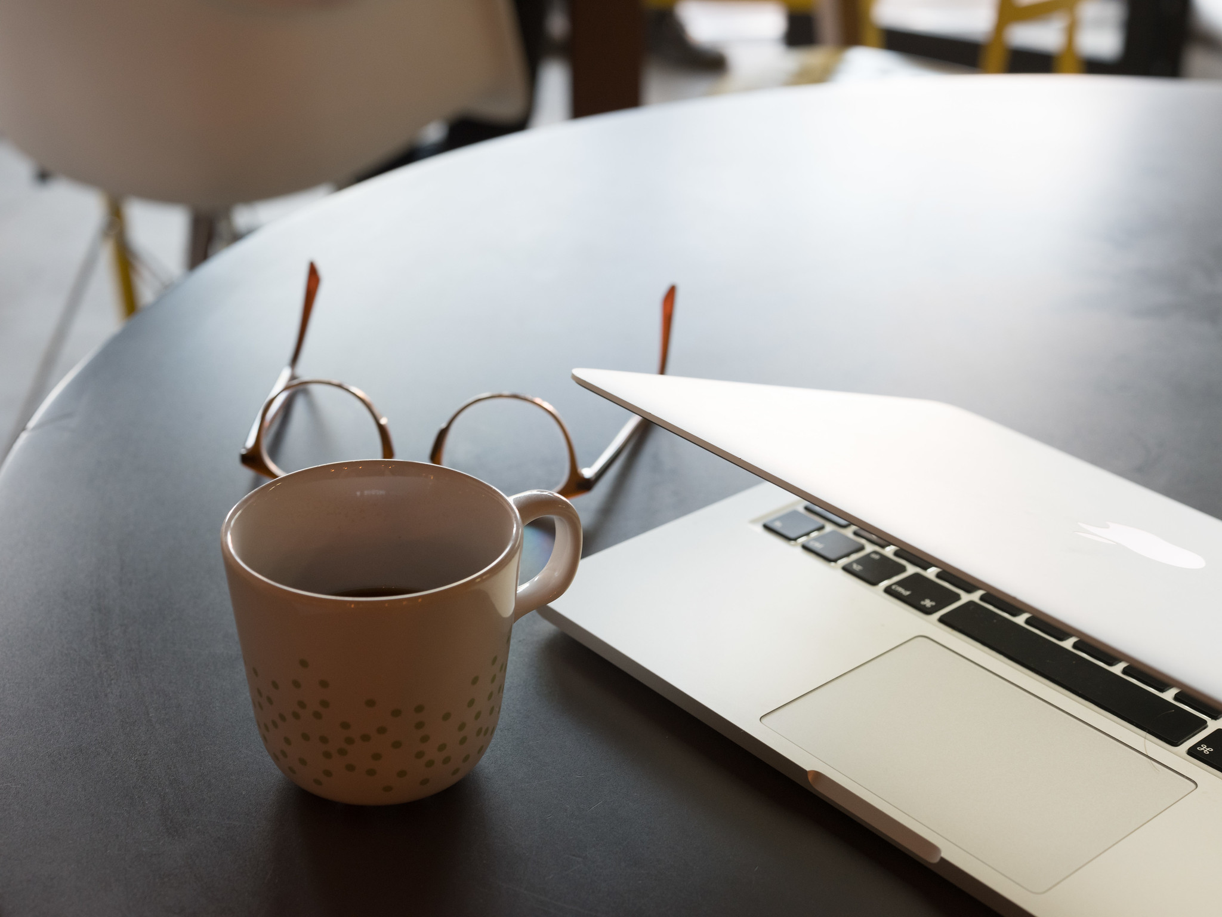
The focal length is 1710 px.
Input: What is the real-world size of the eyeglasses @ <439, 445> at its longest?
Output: 13.7 cm
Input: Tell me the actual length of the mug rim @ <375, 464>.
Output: 7.7 cm
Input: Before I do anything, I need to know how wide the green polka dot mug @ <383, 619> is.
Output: 9.1 cm
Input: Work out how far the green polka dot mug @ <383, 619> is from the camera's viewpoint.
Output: 42.4 cm
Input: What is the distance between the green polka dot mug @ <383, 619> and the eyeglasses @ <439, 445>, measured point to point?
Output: 20.0 cm
